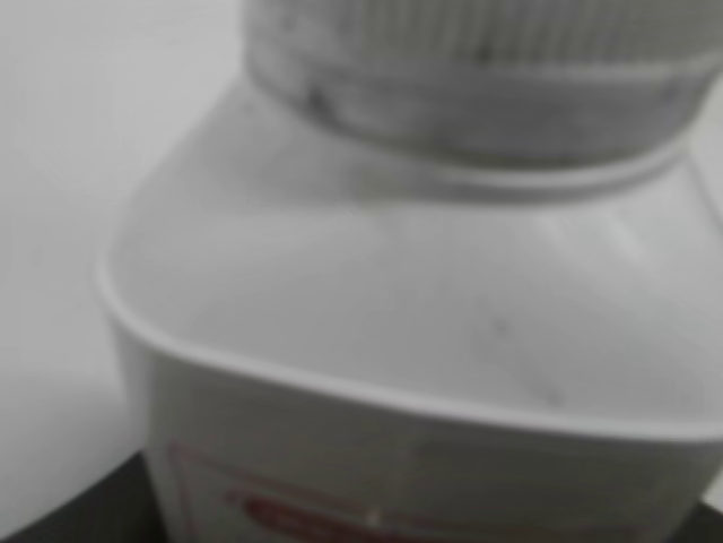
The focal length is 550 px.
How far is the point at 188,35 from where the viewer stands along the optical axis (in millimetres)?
297

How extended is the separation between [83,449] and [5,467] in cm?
1.7

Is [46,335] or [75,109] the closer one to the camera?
[46,335]

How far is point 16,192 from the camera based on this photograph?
203mm

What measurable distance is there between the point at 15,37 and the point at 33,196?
0.108m

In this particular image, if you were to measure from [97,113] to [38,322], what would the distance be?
0.373ft

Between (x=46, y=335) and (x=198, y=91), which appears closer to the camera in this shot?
(x=46, y=335)

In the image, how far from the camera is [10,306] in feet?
0.551

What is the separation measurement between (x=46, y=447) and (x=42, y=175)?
0.114 meters

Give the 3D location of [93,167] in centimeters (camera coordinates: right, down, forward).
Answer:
(-10.6, -3.4, 21.8)

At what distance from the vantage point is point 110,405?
150 millimetres

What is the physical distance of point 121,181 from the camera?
0.215 metres

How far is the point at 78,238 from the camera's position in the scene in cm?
19.1

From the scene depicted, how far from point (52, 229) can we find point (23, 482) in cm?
9.1

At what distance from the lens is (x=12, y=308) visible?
6.59 inches

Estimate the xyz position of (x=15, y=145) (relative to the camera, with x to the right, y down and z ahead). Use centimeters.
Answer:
(-13.7, -4.3, 21.9)

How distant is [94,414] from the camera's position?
0.148 meters

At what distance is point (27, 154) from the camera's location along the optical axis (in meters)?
0.217

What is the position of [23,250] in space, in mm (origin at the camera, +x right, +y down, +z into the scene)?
(-112, -2, 184)

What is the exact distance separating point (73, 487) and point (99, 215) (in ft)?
0.328

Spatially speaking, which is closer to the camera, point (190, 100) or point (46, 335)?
point (46, 335)
